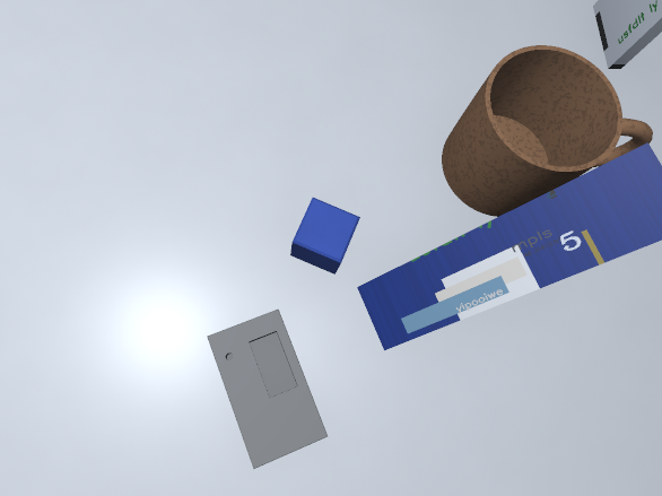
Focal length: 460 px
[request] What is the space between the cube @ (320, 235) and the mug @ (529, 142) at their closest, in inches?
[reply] about 3.1 inches
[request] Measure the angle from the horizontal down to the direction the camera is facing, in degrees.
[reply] about 72 deg
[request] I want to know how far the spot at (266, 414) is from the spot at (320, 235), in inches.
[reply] about 4.3 inches
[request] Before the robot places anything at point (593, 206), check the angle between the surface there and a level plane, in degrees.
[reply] about 40 deg
